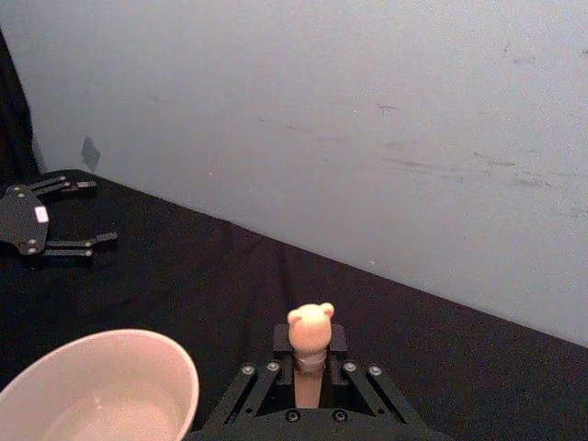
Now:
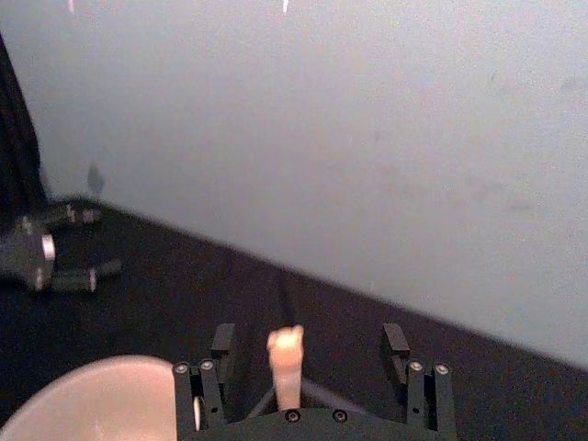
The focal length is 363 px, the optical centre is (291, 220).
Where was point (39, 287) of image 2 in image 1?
[30, 257]
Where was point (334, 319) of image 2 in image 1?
[333, 295]
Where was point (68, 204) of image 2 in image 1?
[61, 175]
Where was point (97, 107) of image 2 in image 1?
[92, 73]
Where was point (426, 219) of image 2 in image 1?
[430, 196]
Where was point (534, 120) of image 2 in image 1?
[547, 95]
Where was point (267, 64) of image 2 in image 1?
[271, 31]
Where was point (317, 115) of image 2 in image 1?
[321, 86]
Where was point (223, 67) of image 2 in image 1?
[224, 33]
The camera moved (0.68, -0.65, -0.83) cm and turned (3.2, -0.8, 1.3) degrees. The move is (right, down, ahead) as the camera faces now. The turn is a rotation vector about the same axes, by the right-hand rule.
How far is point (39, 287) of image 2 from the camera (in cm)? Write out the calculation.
In image 1: (30, 257)
Lens distortion: small
Corrected for the turn = (30, 257) rotated by (-3.2, 0.8, -1.3) degrees = (37, 283)
Parallax in y = 283 - 287 = -4 px, too small to triangulate
Depth by eye ~ 31.6 cm
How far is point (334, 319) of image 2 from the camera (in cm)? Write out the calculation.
In image 1: (333, 295)
Lens distortion: small
Corrected for the turn = (333, 295) rotated by (-3.2, 0.8, -1.3) degrees = (341, 316)
Parallax in x = 341 - 334 = 7 px, too small to triangulate
Depth by eye ~ 45.6 cm
